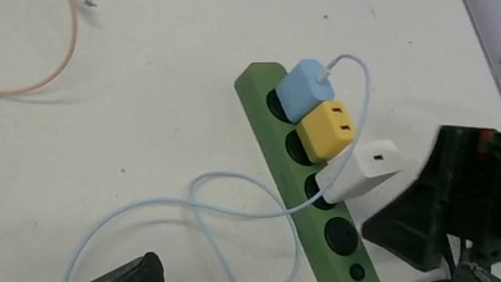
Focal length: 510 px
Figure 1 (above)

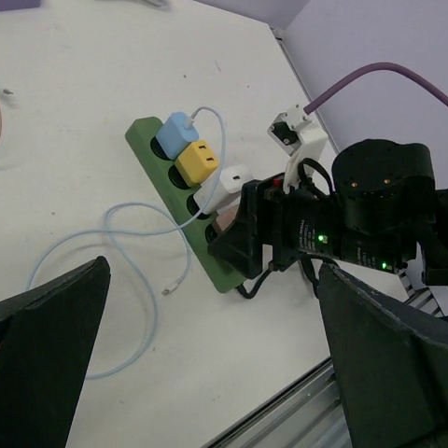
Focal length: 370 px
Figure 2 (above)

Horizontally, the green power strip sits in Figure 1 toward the right.
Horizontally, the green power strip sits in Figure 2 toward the left.
